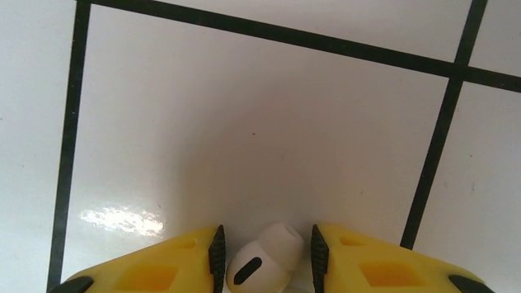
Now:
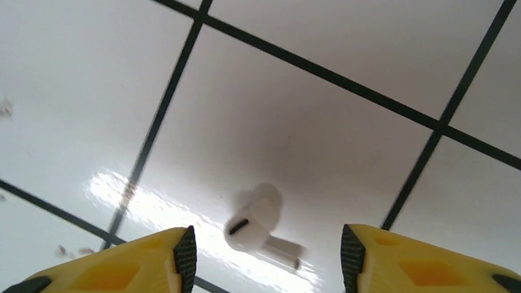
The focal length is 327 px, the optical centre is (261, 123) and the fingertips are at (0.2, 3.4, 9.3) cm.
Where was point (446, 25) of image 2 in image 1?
out of view
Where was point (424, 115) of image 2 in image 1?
[431, 60]
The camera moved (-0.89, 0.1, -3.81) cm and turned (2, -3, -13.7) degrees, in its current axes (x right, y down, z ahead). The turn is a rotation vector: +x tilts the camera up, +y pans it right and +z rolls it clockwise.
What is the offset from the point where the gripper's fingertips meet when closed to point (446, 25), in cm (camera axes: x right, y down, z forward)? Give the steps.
Match in image 1: out of view, so can't triangulate
Depth by eye ≈ 11.7 cm
Right of the camera = (x - centre x) × depth / focal length = (446 - 261) × 11.7 / 327 = 6.6 cm
Down from the camera = (y - centre y) × depth / focal length = (25 - 123) × 11.7 / 327 = -3.5 cm
Offset = (right, down, depth) - fingertips = (6.6, -3.5, 11.7) - (0.2, 3.4, 9.3) = (6.4, -6.9, 2.4) cm
Between the fingers? no
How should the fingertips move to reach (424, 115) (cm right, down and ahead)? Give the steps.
Match in image 1: (431, 60)
Lens distortion: small
Corrected for the turn = (431, 60) rotated by (-2, 3, 13.7) degrees = (462, 115)
Parallax in x = 462 - 424 = 38 px
Pixels from centre = 462 - 261 = 201 px
Depth = (focal length × move right - pixels from centre × move ahead) / parallax = (327 × (-0.89) - 201 × (-3.81)) / 38 = (-291.03 - (-765.81)) / 38 = 474.78 / 38 = 12.5 cm
Right of the camera = (x - centre x) × depth / focal length = (424 - 261) × 12.5 / 327 = 6.2 cm
Down from the camera = (y - centre y) × depth / focal length = (115 - 123) × 12.5 / 327 = -0.3 cm
Offset = (right, down, depth) - fingertips = (6.2, -0.3, 12.5) - (0.2, 3.4, 9.3) = (6.0, -3.7, 3.2) cm
Between the fingers? no
